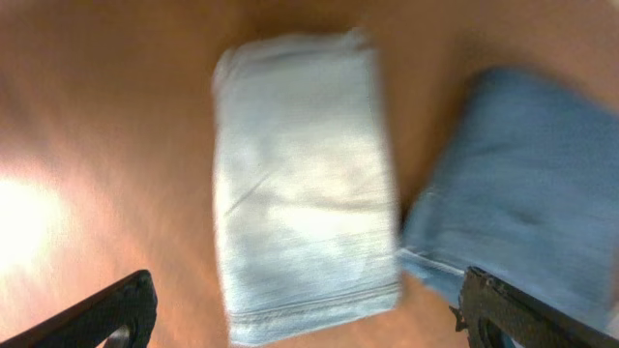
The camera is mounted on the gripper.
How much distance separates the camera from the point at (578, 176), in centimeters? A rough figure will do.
It's roughly 29 centimeters from the lens.
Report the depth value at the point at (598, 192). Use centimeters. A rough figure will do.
That's 29 centimeters.
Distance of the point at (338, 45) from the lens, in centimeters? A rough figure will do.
About 29 centimeters from the camera.
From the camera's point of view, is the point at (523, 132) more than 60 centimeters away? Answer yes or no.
no
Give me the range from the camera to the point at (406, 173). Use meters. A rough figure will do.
It's about 0.33 meters away.
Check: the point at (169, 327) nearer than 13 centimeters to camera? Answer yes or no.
no
